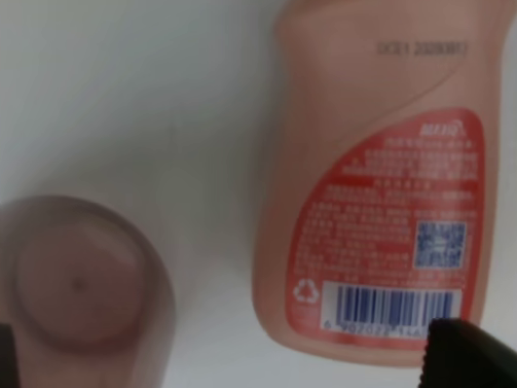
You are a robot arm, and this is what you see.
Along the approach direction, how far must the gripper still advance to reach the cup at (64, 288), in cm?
5.7 cm.
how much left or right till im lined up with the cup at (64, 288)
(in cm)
Left by 4.4 cm.
